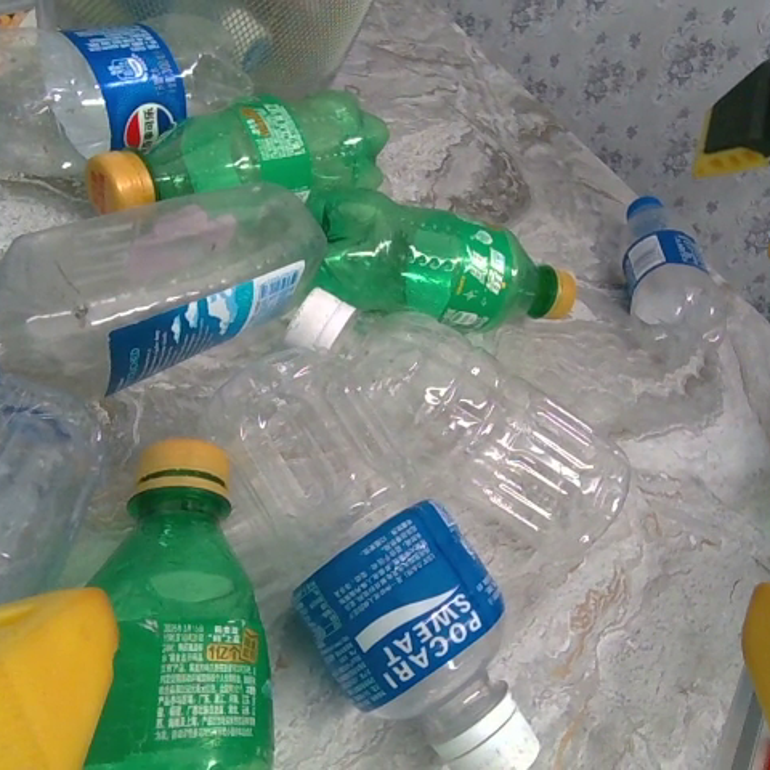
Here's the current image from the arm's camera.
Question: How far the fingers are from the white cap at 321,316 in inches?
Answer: about 7.5 inches

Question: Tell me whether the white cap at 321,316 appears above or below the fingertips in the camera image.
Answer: above

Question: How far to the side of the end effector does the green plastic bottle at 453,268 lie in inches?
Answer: 0.6 inches right

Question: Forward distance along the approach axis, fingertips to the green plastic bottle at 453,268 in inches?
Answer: about 9.5 inches

